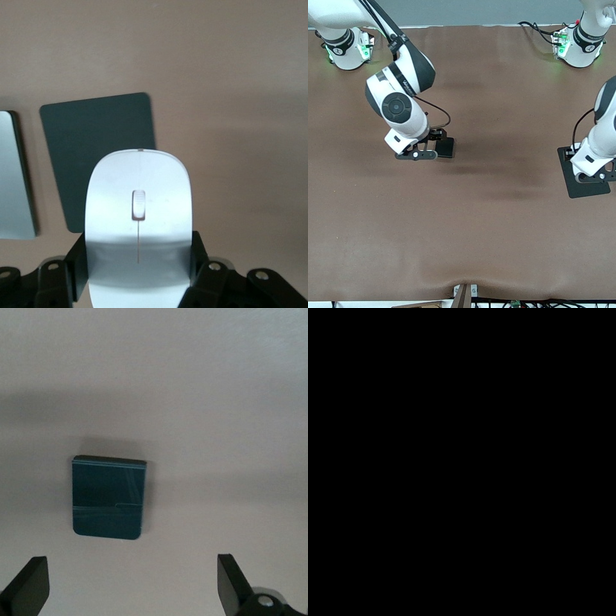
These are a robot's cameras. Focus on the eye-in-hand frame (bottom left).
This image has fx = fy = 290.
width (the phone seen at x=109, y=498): 70 mm.
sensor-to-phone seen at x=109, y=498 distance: 282 mm.
